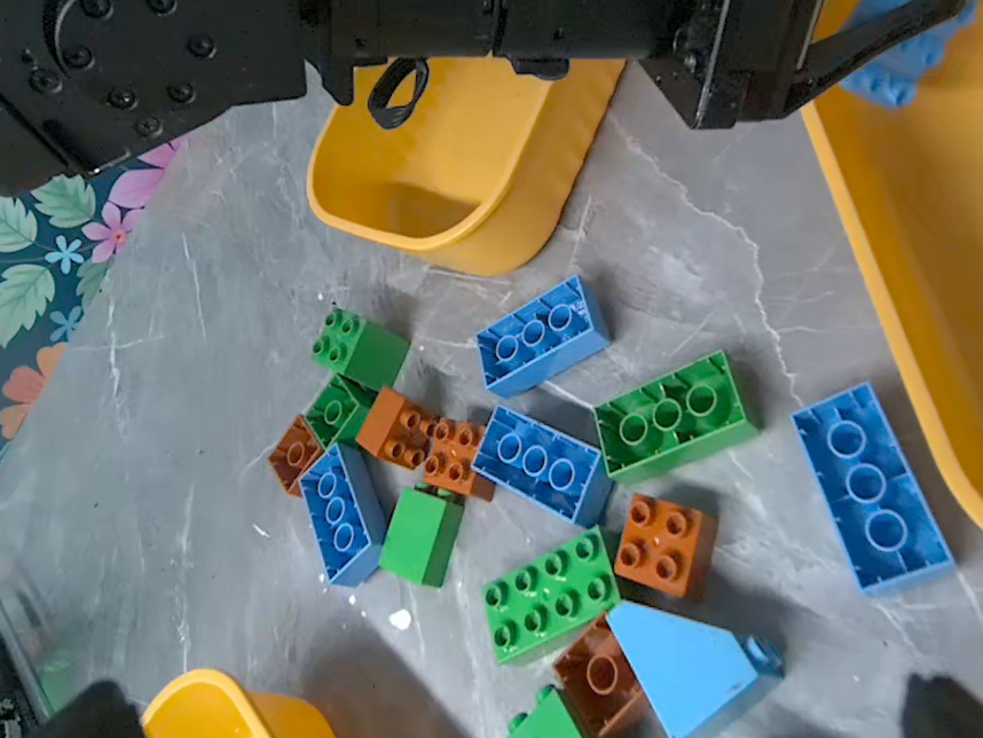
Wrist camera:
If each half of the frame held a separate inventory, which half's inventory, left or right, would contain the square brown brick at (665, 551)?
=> right
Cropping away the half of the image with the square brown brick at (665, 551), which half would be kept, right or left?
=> left
